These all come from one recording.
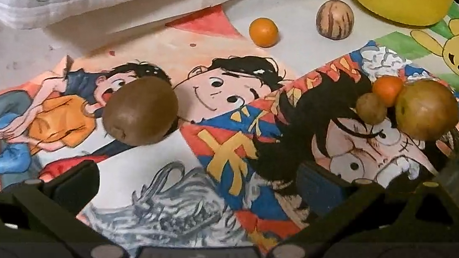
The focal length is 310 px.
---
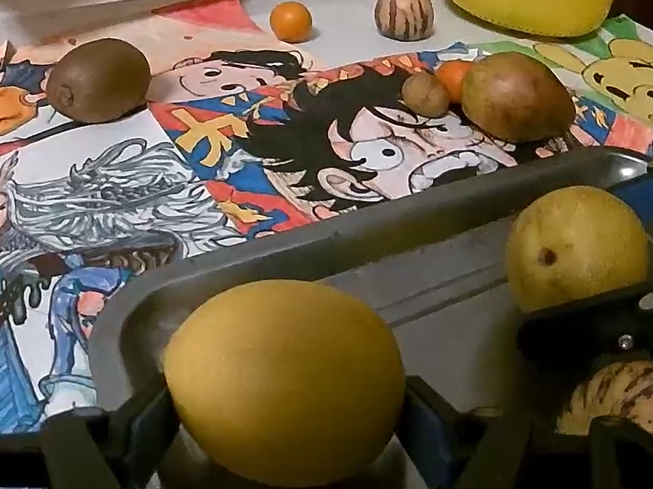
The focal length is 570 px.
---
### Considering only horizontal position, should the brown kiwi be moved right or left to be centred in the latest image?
right

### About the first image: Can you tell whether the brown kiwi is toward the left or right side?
left

